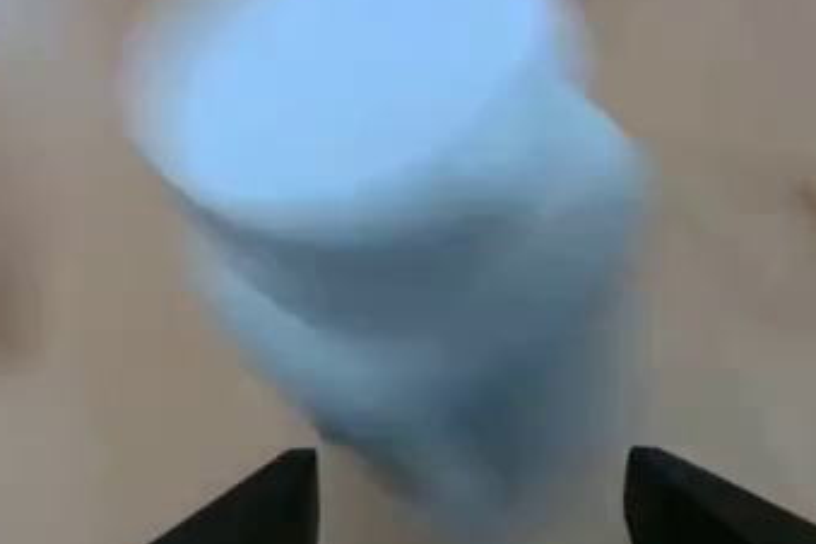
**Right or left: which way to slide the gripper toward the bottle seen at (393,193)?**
Left

